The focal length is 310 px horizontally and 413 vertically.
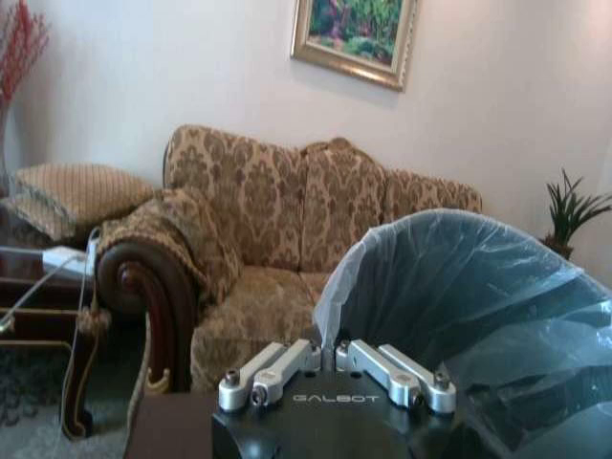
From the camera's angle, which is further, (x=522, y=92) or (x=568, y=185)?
(x=568, y=185)

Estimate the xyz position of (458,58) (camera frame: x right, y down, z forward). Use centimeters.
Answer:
(111.1, -96.4, 231.5)

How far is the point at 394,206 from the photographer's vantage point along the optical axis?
2019 mm

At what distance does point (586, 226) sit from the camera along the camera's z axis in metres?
2.993

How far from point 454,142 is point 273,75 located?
4.772 feet

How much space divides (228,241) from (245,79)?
866 millimetres

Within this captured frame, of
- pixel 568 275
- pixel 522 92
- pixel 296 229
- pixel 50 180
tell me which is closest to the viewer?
pixel 568 275

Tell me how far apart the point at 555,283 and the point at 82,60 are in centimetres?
215.9

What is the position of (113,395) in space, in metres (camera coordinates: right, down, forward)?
(-0.863, 0.543, 1.350)

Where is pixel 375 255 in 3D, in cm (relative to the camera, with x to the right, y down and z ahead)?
(4.9, 1.4, 23.4)

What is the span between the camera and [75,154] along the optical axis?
1.743 m

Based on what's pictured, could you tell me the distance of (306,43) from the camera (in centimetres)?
198.8

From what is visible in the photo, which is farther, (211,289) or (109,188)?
(109,188)

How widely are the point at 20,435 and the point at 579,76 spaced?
4.037 m

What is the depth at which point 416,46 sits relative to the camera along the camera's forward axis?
7.266 ft

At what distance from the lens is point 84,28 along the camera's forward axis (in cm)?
166.6

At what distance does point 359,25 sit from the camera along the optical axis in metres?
2.065

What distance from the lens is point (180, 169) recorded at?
5.306 ft

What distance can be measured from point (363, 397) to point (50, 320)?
53.85 inches

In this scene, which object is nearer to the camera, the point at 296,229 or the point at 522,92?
the point at 296,229

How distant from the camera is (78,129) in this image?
173.0cm

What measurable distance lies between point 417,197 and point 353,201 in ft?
1.489

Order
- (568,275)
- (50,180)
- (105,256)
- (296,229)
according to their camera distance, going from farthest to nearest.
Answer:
(296,229) > (50,180) > (105,256) > (568,275)
